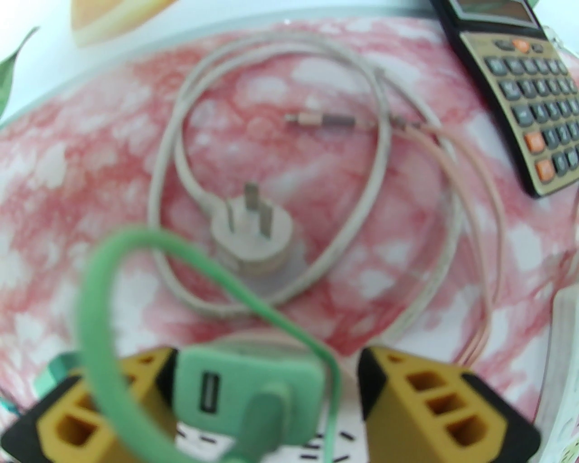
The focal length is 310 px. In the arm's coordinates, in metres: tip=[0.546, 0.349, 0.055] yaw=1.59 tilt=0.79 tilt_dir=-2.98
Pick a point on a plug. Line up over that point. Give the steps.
Plug: pixel (252, 230)
Spot straight below the gripper: (277, 369)
Offset right in the image ≈ -0.013 m
Offset up in the image ≈ 0.054 m
Image right, in the arm's axes = (cos(yaw), sin(yaw)) = (cos(1.59), sin(1.59)) = (-0.019, 1.000)
Image up, in the arm's axes = (-sin(yaw), cos(yaw)) = (-1.000, -0.019)
Move = offset right × image right + offset up × image up = -0.013 × (-0.019, 1.000) + 0.054 × (-1.000, -0.019) = (-0.054, -0.014) m
Target = tip + move = (0.546, 0.349) + (-0.054, -0.014) = (0.492, 0.335) m
Distance to move = √((-0.054)² + (-0.014)²) = 0.056 m
Lined up before the move (within 0.02 m)? 0.056 ≥ 0.02, so no
